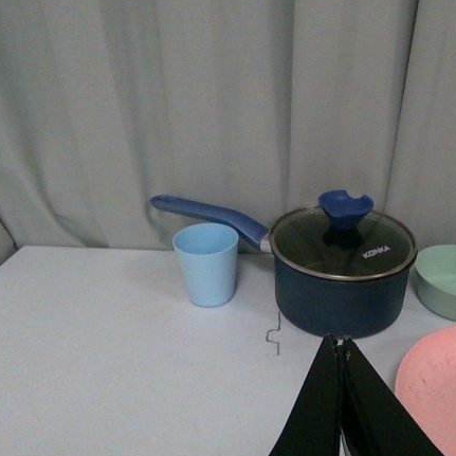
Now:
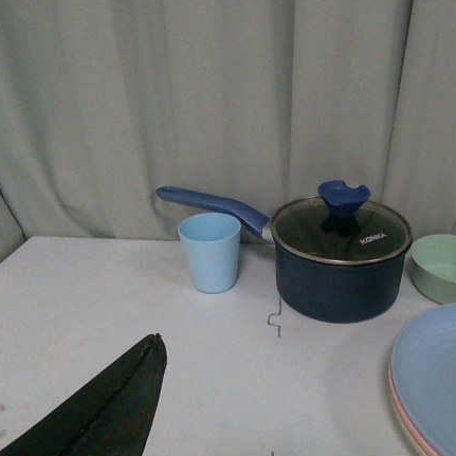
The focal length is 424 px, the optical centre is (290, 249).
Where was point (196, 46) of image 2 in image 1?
[191, 50]
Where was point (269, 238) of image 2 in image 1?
[267, 250]
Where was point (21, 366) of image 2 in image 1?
[7, 387]
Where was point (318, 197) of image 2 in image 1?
[319, 207]
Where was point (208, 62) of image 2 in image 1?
[204, 68]
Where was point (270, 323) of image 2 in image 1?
[269, 339]
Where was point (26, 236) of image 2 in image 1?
[18, 246]
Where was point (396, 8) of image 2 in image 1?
[400, 11]
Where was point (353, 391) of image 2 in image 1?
hidden
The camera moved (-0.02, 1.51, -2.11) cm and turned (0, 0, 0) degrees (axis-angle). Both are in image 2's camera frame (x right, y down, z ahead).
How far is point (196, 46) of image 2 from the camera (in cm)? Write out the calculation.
Match in image 1: (191, 50)
Lens distortion: small
Without the rotation = (191, 50) rotated by (0, 0, 0) degrees = (191, 50)
Parallax in x = 191 - 196 = -5 px, too small to triangulate
Estimated depth: about 47.2 cm
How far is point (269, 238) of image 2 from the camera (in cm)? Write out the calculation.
Match in image 1: (267, 250)
Lens distortion: small
Without the rotation = (267, 250) rotated by (0, 0, 0) degrees = (267, 250)
Parallax in y = 250 - 238 = 12 px
Pixels from centre = 250 - 249 = 1 px
Depth = (focal length * move down - pixels from centre * move ahead) / parallax = (424 * 1.51 - 1 * (-2.11)) / 12 = (640.24 - (-2.11)) / 12 = 642.35 / 12 = 53.5 cm
